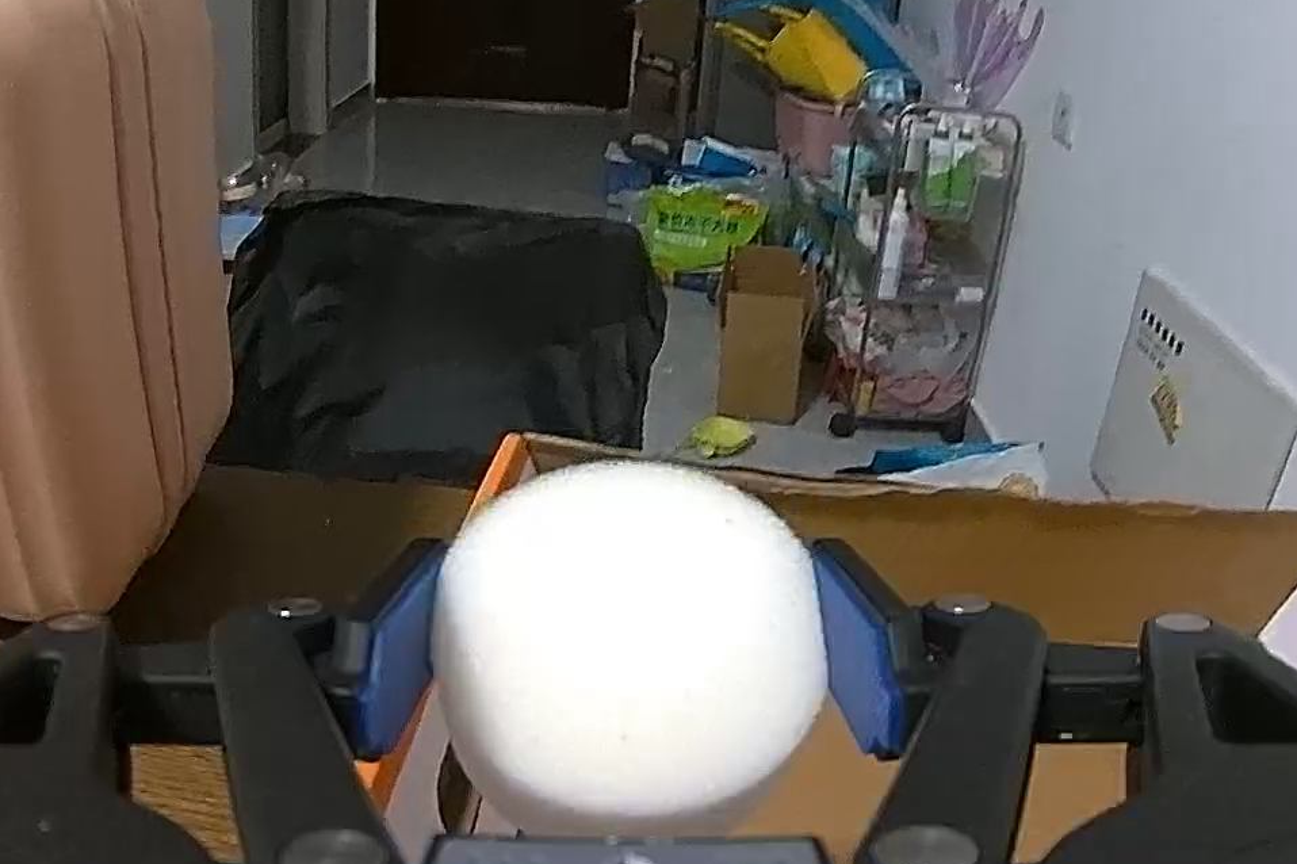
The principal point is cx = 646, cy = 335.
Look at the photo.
Estimate the offset from the camera to the white foam ball in centimetres, expressed along x right, y down, z forward. -> (-0.1, 3.8, 12.5)
